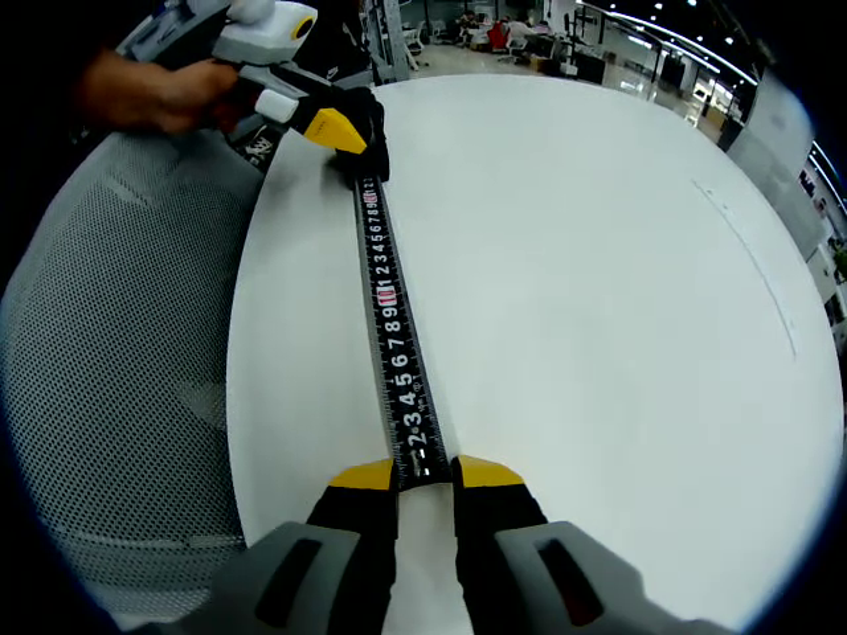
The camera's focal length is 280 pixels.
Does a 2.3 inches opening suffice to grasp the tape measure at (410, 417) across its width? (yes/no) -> Yes.
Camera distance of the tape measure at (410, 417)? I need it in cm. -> Depth: 12.7 centimeters.
